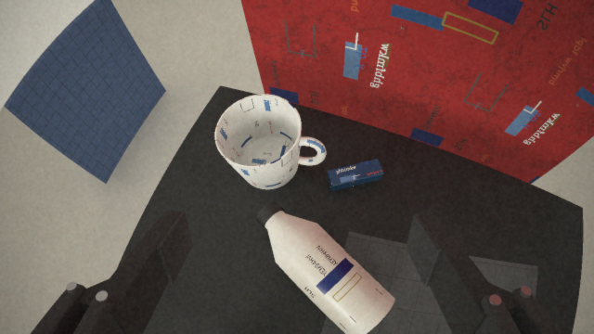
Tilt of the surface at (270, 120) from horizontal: 84 deg
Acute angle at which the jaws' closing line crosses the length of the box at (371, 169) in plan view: 13 deg
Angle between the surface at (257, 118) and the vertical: 6 deg
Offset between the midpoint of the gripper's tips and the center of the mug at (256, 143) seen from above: 145 millimeters
